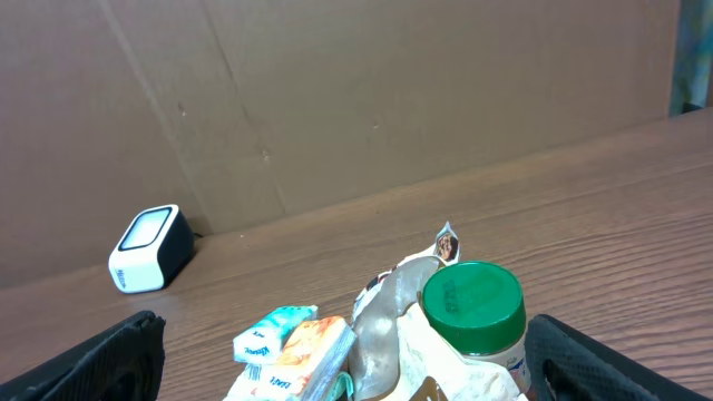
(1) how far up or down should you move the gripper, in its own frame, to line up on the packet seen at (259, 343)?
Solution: You'd move 0.170 m down.
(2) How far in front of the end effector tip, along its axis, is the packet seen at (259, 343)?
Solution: 0.157 m forward.
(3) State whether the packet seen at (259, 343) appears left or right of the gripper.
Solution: Confirmed: left.
